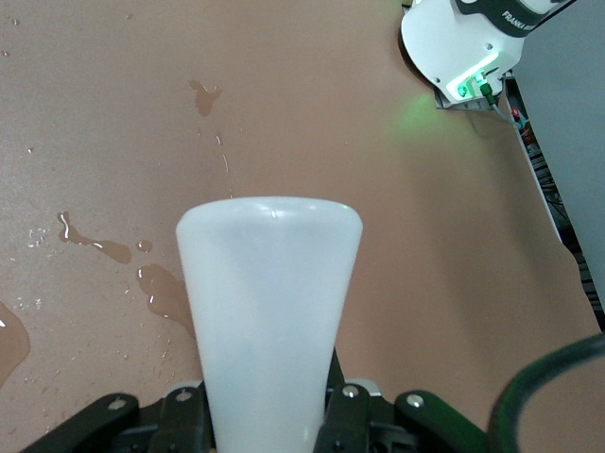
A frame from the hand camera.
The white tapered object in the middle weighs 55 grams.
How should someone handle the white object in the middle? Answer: Grip it gently around its sides and keep it steady, so it doesn't get squashed or slip.
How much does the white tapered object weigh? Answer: 55 grams
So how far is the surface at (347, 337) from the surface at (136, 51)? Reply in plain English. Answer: About 34.2 centimeters apart.
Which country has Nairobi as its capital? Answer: Kenya
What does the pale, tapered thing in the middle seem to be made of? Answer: It looks like it is made of translucent white plastic.
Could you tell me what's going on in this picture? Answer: A black gripper is around a smooth white tapered object above a tan surface with puddles of liquid, and a white robot base with a glowing green light is in the corner.
